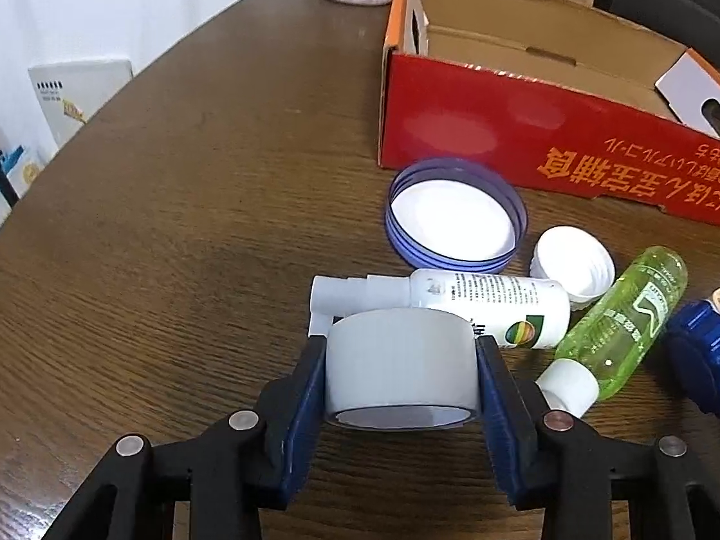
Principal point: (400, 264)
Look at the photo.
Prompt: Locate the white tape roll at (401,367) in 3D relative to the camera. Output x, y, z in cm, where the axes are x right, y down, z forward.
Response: (0.0, 2.9, 9.0)

